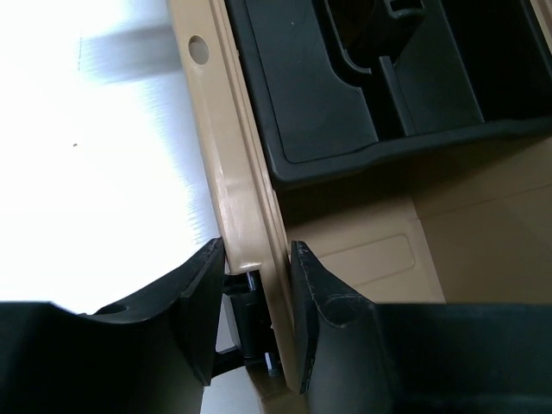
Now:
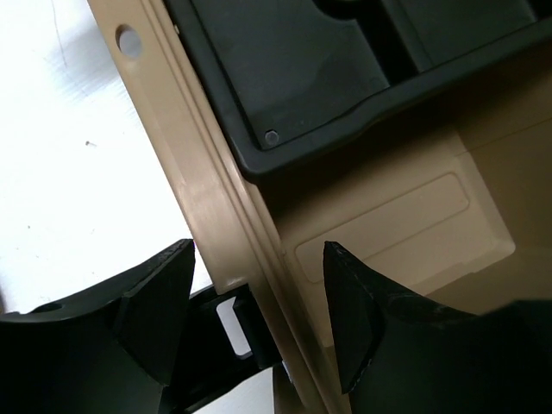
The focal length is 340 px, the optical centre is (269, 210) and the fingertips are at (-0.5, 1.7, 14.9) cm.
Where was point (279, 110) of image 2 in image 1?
[292, 142]
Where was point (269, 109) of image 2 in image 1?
[288, 136]
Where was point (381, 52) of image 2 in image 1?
[377, 120]
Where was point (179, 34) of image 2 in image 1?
[240, 58]
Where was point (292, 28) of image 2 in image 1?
[314, 79]
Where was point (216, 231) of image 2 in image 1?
[241, 221]
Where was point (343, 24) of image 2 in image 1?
[351, 89]
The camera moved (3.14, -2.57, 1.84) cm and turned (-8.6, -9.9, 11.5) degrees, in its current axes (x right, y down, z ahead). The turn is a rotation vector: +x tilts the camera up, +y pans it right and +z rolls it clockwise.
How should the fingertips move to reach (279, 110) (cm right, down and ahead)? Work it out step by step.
Match in image 1: (292, 142)
Lens distortion: small
Corrected for the turn = (292, 142) rotated by (8.6, 9.9, -11.5) degrees = (334, 75)
Shift in x = 334 − 279 = 55 px
Pixels from centre = 334 − 269 = 65 px
Depth = (focal length × move right − pixels from centre × move ahead) ÷ shift = (340 × 3.14 − 65 × 1.84) ÷ 55 = (1067.6 − 119.6) ÷ 55 = 948 ÷ 55 = 17.2 cm
Right of the camera = (x − centre x) × depth ÷ focal length = (279 − 269) × 17.2 ÷ 340 = 0.5 cm
Down from the camera = (y − centre y) × depth ÷ focal length = (110 − 210) × 17.2 ÷ 340 = -5.1 cm
Offset = (right, down, depth) − fingertips = (0.5, -5.1, 17.2) − (-0.5, 1.7, 14.9) = (1.0, -6.8, 2.3) cm
Would closing now pinch that exact spot? no
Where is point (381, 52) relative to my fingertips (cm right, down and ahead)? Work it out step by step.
Match in image 1: (377, 120)
Lens distortion: small
Corrected for the turn = (377, 120) rotated by (8.6, 9.9, -11.5) degrees = (426, 25)
Shift in x = 426 − 381 = 45 px
Pixels from centre = 426 − 269 = 157 px
Depth = (focal length × move right − pixels from centre × move ahead) ÷ shift = (340 × 3.14 − 157 × 1.84) ÷ 45 = (1067.6 − 288.88) ÷ 45 = 778.72 ÷ 45 = 17.3 cm
Right of the camera = (x − centre x) × depth ÷ focal length = (381 − 269) × 17.3 ÷ 340 = 5.7 cm
Down from the camera = (y − centre y) × depth ÷ focal length = (52 − 210) × 17.3 ÷ 340 = -8.0 cm
Offset = (right, down, depth) − fingertips = (5.7, -8.0, 17.3) − (-0.5, 1.7, 14.9) = (6.2, -9.7, 2.4) cm
Would closing now pinch that exact spot? no
